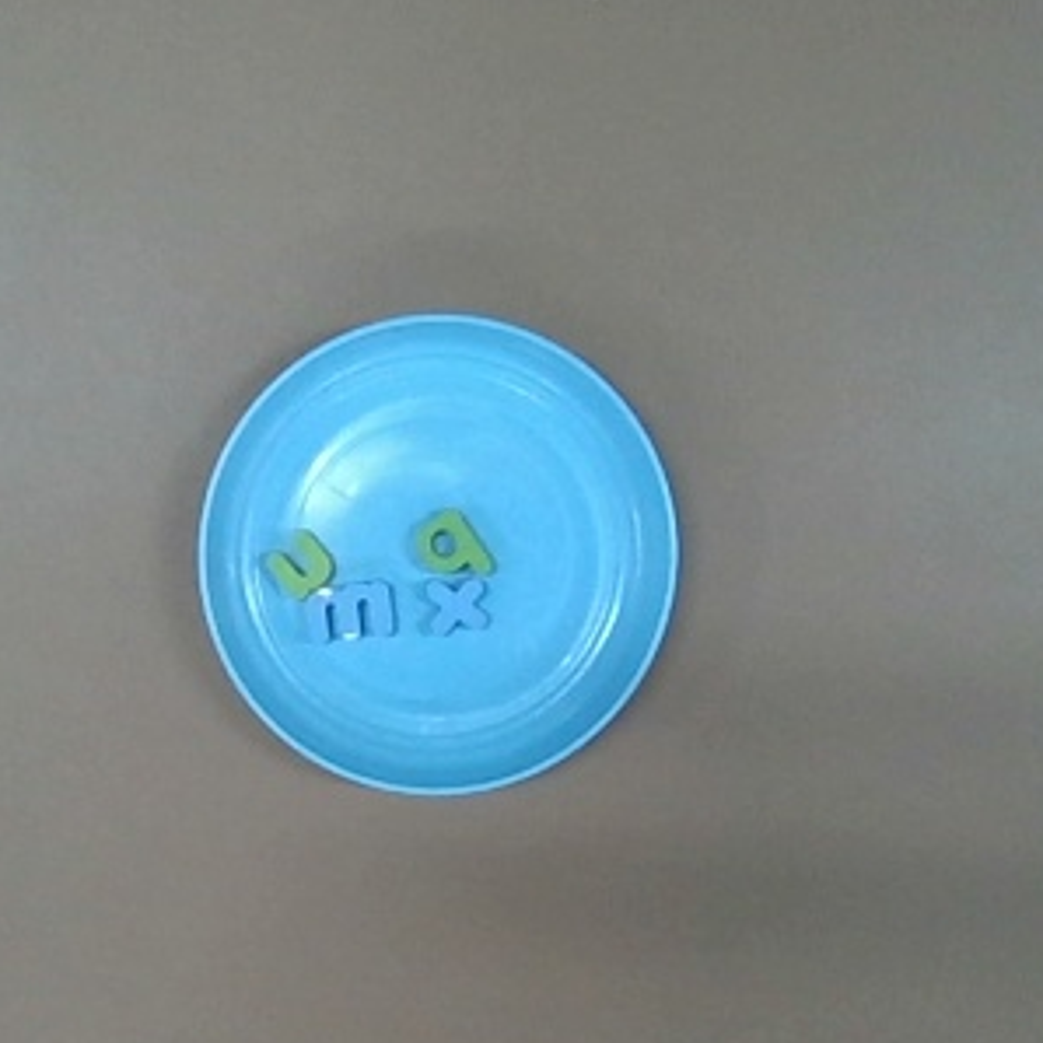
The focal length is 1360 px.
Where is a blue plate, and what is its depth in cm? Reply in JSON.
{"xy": [442, 533], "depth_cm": 58.3}
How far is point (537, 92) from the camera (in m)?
0.562
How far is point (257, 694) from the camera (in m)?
0.577
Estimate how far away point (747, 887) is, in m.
0.615
